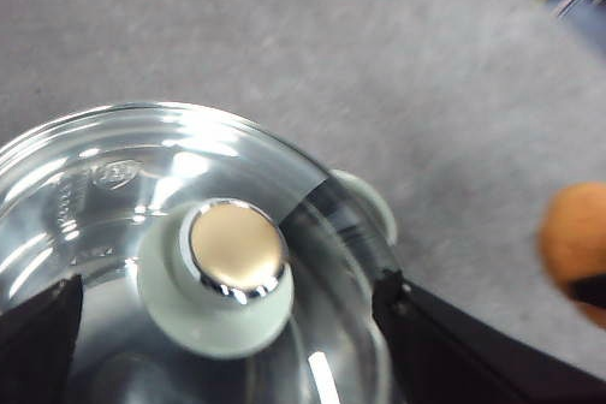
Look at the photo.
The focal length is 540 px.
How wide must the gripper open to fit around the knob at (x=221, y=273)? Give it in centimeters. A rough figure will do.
Just about 6 cm.
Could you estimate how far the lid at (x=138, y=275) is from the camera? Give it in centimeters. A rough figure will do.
Its depth is about 23 cm.
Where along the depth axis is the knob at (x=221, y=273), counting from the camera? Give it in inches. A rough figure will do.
It's roughly 8 in from the lens.
